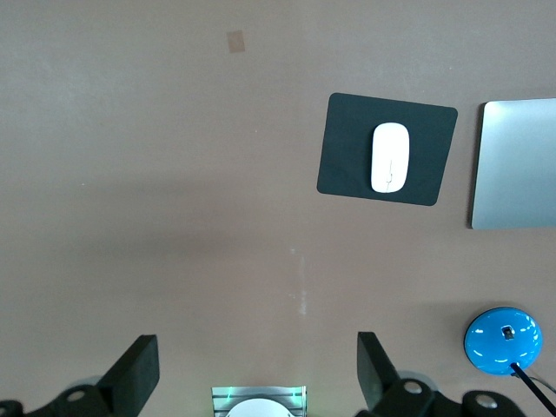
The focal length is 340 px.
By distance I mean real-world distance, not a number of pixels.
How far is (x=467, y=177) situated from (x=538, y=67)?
0.191 meters

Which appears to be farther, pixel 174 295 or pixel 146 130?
pixel 174 295

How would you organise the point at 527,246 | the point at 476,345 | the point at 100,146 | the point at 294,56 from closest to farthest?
the point at 294,56, the point at 100,146, the point at 527,246, the point at 476,345

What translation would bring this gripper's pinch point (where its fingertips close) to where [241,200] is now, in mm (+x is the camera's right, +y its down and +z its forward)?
(-56, -83, 414)

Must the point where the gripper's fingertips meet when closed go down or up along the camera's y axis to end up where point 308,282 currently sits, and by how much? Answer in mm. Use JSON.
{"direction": "down", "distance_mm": 67}

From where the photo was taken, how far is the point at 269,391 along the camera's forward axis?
0.688 metres

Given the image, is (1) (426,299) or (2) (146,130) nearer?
(2) (146,130)

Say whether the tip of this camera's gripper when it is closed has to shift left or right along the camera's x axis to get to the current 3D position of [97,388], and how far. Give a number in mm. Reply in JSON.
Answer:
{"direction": "left", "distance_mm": 51}

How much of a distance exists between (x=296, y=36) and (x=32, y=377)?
2.704ft

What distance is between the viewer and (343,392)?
687 millimetres

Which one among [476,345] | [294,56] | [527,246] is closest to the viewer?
[294,56]

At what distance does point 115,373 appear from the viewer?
11.7 cm

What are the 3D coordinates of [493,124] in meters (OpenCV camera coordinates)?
(0.340, -0.140, 0.532)

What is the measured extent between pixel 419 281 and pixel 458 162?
0.223 meters

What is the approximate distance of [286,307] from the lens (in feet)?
2.078

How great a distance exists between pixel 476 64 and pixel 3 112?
0.755 metres

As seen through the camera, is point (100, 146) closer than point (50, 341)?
Yes

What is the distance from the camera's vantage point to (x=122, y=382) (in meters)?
0.117

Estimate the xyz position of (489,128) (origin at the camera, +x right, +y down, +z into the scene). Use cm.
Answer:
(33.4, -13.4, 53.3)

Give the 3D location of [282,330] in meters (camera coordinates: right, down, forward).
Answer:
(0.004, 0.228, 0.648)

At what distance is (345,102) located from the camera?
53.3 cm

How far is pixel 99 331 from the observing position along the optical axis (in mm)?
653

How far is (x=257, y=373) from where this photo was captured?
676 mm

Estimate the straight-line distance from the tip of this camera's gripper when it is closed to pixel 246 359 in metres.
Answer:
0.556

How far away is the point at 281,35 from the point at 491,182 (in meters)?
0.415

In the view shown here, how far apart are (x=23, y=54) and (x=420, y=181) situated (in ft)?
2.183

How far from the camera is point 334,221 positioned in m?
0.587
